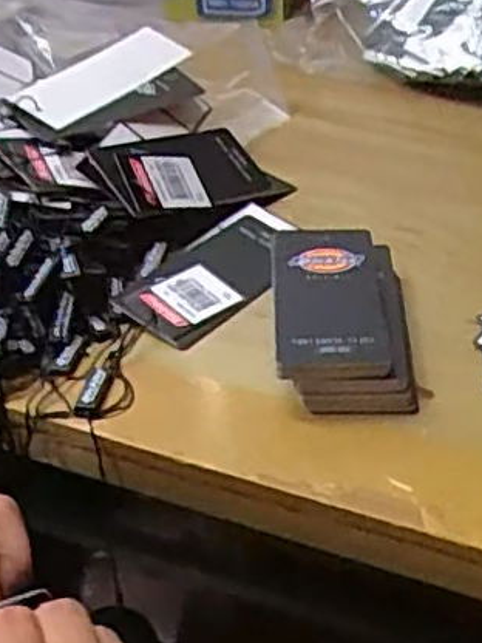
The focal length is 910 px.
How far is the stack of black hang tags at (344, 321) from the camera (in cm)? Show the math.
Edge pixels: (344, 229), (344, 414)
Real span: about 8.9 cm
Span in pixels = 414 - 229 = 185 px
Depth = focal length * real span / span in pixels = 910 * 8.9 / 185 = 43.8 cm
